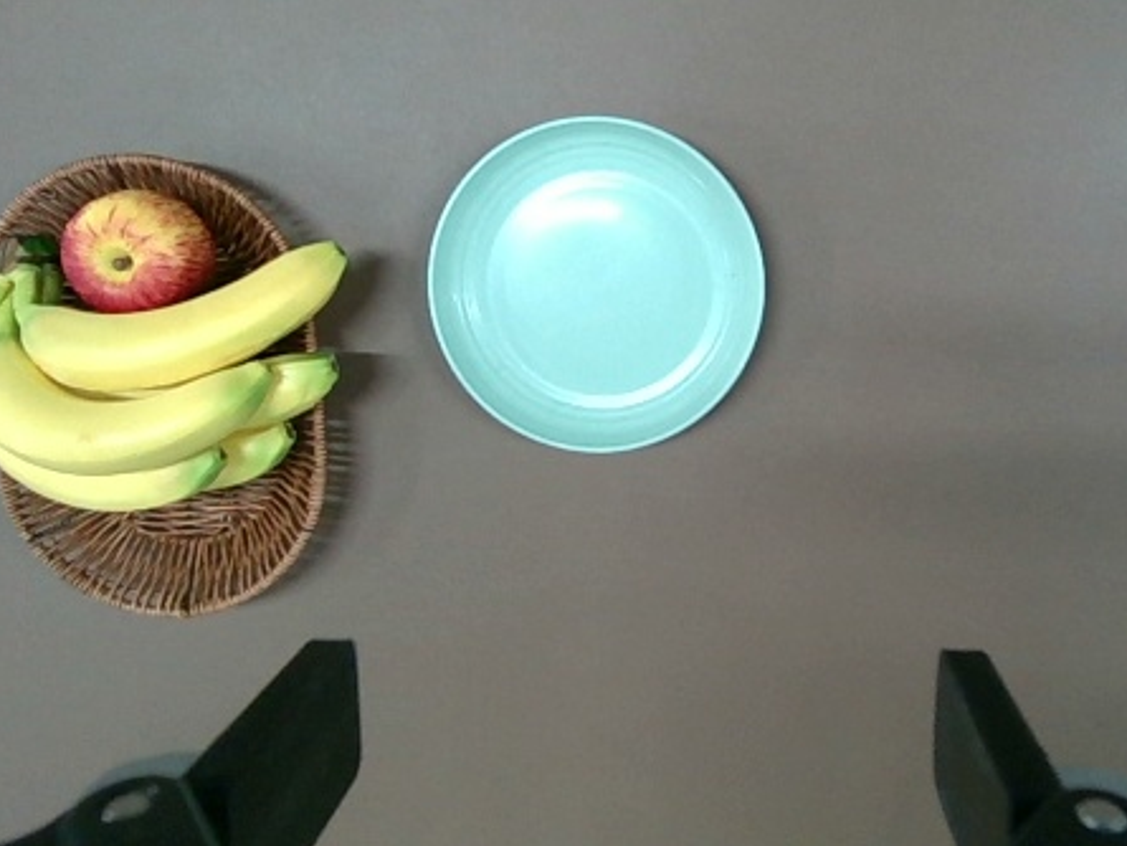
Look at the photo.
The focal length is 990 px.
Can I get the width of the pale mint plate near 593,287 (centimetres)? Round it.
approx. 20 cm
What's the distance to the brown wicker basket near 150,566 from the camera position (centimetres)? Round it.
approx. 61 cm
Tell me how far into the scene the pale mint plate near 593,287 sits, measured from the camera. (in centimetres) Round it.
approx. 60 cm
